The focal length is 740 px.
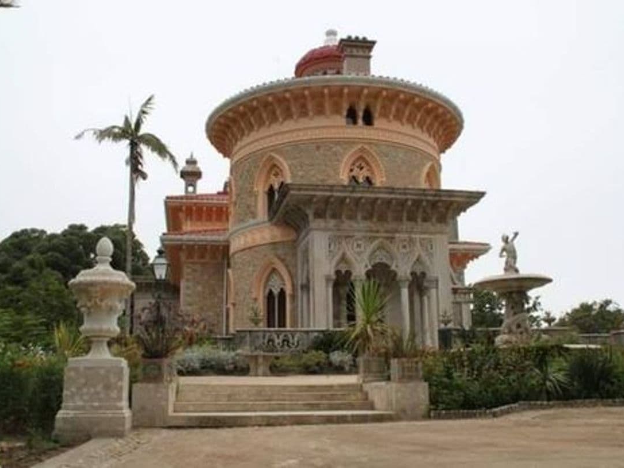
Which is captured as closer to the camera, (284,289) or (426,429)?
(426,429)

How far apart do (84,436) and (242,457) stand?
10.2ft

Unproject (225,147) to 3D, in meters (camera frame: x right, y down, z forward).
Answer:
(-3.51, -3.50, 29.91)

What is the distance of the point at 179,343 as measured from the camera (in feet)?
37.9

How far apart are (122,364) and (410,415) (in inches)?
185

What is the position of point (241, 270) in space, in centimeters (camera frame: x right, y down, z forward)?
(-254, 133, 2660)

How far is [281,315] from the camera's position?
25746 mm

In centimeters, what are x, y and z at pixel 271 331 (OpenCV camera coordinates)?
(-107, 260, 1973)

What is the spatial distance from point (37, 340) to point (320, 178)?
37.6 ft

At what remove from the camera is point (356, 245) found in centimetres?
2275

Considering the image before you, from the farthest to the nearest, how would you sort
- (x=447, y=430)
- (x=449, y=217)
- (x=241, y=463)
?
1. (x=449, y=217)
2. (x=447, y=430)
3. (x=241, y=463)

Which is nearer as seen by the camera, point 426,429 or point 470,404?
point 426,429

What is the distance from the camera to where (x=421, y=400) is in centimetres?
1196

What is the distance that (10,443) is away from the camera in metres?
9.06

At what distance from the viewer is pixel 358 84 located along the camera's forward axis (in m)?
25.0

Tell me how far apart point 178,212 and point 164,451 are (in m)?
28.1

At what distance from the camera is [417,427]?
10.2 m

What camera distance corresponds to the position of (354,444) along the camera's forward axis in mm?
8098

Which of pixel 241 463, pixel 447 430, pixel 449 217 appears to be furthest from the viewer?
pixel 449 217

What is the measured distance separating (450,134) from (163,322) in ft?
58.1

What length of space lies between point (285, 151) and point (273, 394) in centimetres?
1409

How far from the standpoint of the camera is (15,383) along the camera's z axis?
1009cm

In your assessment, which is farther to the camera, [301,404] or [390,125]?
[390,125]
